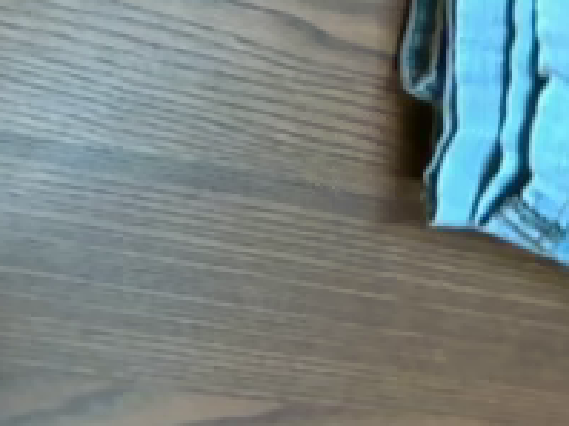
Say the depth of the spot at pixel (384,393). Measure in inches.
16.2 inches
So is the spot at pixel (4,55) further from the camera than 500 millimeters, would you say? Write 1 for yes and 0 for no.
0
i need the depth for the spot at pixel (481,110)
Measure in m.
0.376 meters
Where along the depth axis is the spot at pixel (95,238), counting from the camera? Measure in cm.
35.8 centimeters
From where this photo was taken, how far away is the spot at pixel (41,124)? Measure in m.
0.347 meters
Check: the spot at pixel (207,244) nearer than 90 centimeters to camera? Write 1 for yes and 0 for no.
1
